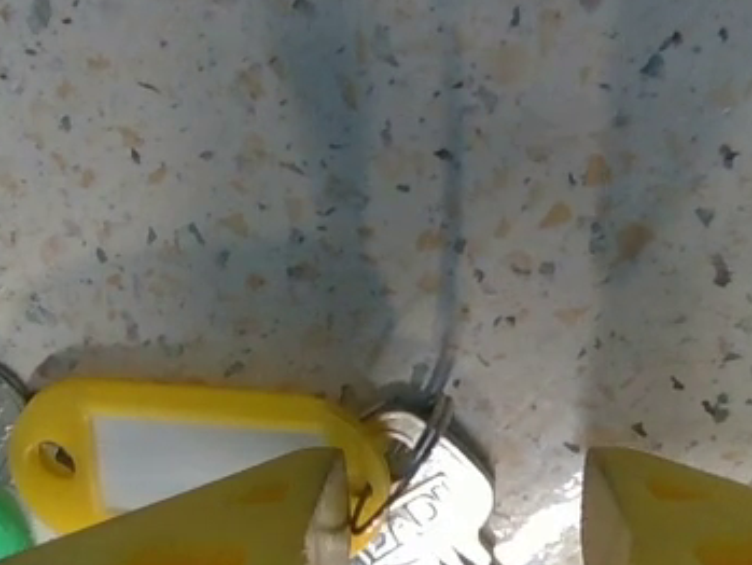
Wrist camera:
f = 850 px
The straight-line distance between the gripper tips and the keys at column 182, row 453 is 4 centimetres.
